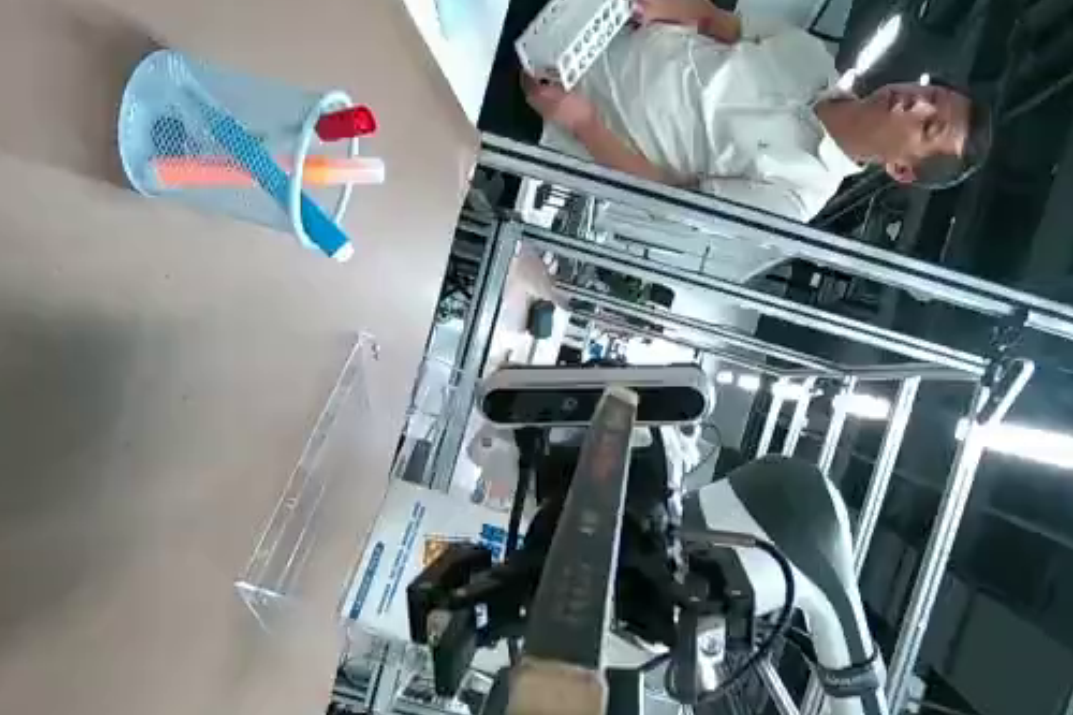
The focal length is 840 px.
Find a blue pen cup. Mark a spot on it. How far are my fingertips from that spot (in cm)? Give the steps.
Where the fingertips would meet: at (571, 711), depth ≈ 15.6 cm
Blue pen cup: at (213, 138), depth ≈ 45.7 cm
Forward = object depth - fingertip depth = 45.7 - 15.6 = 30.1 cm
Right of the fingertips ≈ -21.4 cm
Down from the fingertips ≈ -21.8 cm
Total distance = sqrt(forward^2 + right^2 + down^2) = sqrt(30.1^2 + (-21.4)^2 + (-21.8)^2) = 42.9 cm
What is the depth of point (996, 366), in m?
1.231
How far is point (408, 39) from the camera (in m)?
0.838
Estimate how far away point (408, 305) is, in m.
1.122
